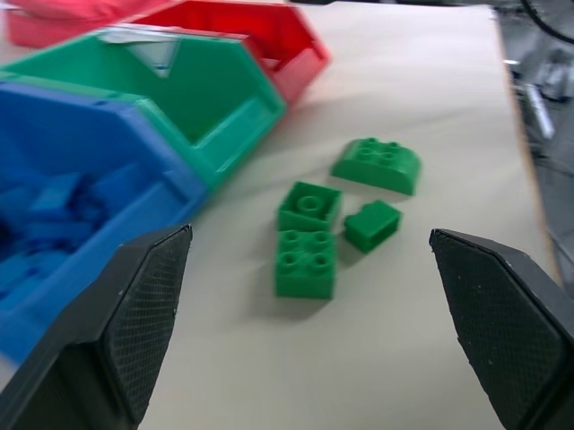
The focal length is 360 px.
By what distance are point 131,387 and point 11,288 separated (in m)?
0.16

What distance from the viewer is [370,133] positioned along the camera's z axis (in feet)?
1.03

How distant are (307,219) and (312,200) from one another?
21 millimetres

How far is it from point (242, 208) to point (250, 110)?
0.08 meters

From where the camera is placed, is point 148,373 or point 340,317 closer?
point 148,373

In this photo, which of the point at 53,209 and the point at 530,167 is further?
the point at 530,167

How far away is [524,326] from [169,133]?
0.19 m

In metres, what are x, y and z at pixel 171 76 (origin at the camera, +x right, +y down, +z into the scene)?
(-0.101, -0.123, 0.308)

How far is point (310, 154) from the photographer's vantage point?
0.968 feet

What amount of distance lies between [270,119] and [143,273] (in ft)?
0.76

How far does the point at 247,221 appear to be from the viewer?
238 mm

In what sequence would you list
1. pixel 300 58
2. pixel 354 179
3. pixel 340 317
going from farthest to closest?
pixel 300 58
pixel 354 179
pixel 340 317

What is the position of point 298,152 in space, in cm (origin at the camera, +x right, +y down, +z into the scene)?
(0.9, -5.4, 29.7)

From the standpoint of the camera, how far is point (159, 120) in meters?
0.20

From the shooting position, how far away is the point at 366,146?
10.61 inches

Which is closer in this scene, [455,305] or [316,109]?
[455,305]

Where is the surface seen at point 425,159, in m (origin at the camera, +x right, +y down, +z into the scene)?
(0.111, -0.047, 0.282)

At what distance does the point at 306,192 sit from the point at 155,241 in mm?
157

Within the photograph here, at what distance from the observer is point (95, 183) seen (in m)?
0.21

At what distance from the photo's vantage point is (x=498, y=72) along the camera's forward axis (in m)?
0.40

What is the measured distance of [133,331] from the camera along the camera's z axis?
0.06m

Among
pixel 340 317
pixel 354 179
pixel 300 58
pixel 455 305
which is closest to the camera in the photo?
pixel 455 305

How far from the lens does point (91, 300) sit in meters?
0.06
